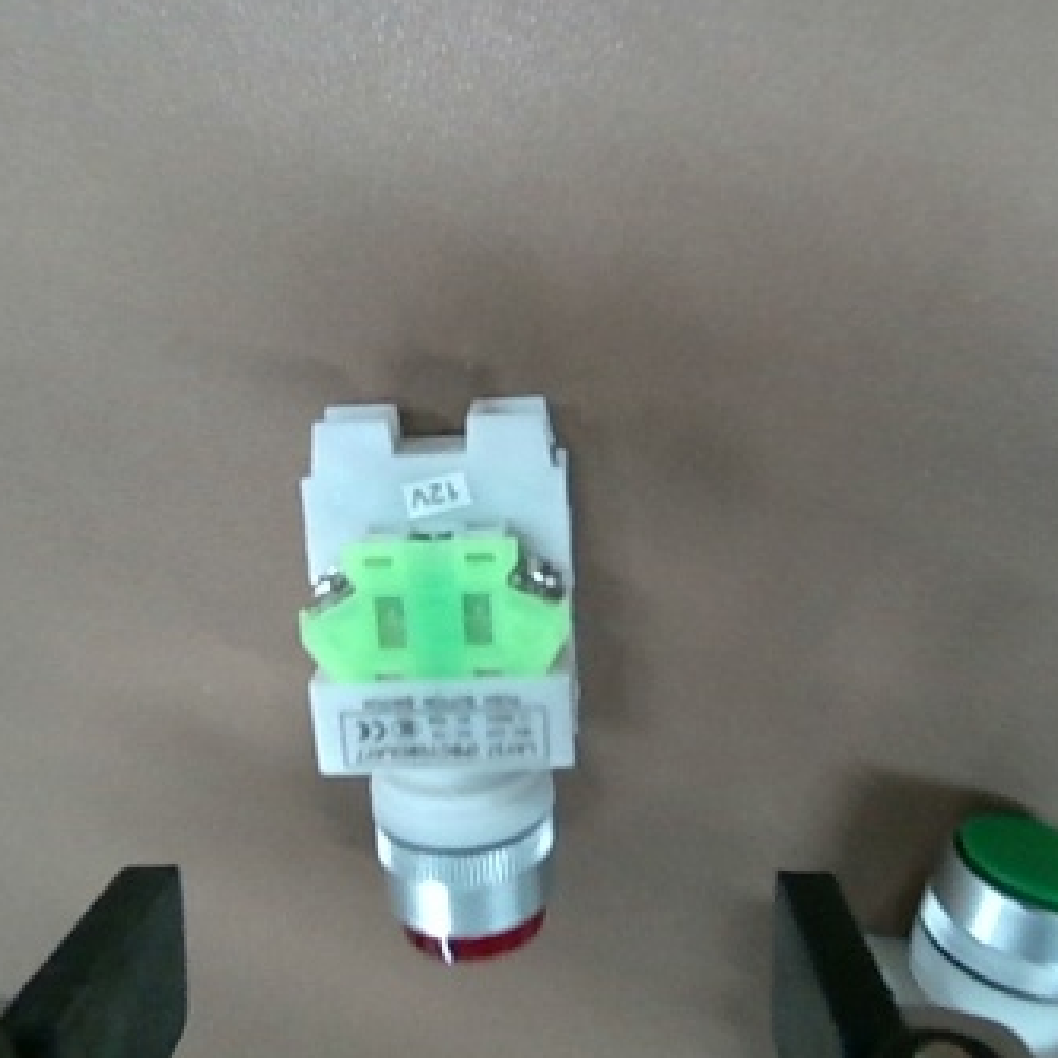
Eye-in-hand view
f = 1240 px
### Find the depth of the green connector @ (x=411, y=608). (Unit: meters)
Close to 0.173 m.

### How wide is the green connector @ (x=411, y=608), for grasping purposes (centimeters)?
Roughly 2.0 cm.

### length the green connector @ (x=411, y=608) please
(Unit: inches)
around 1.5 in

